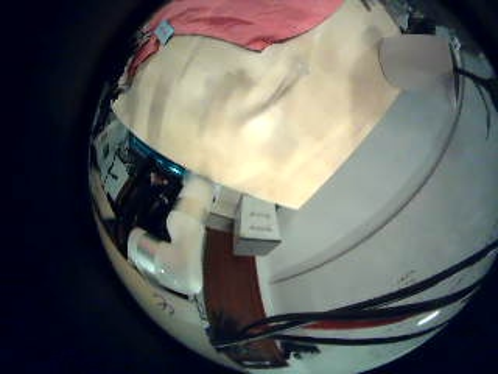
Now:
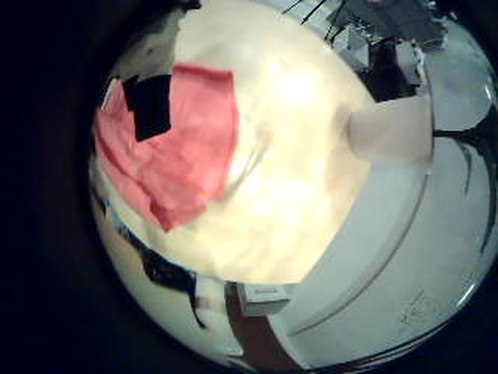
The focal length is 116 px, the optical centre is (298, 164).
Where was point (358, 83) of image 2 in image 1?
[392, 22]
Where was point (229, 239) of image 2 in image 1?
[239, 115]
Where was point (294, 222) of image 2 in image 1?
[314, 114]
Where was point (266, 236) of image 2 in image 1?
[280, 121]
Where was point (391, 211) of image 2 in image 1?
[405, 169]
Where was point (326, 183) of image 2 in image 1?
[353, 83]
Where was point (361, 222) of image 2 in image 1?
[373, 173]
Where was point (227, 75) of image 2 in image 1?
out of view
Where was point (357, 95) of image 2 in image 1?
[390, 28]
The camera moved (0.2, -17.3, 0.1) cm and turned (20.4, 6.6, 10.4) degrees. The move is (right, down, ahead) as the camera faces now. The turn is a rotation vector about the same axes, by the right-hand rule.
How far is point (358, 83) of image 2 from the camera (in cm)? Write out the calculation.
Match in image 1: (392, 22)
Lens distortion: too large to triangulate
Estimated depth ≈ 30.9 cm
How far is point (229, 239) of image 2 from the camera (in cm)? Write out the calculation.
Match in image 1: (239, 115)
Lens distortion: too large to triangulate
Estimated depth ≈ 22.0 cm
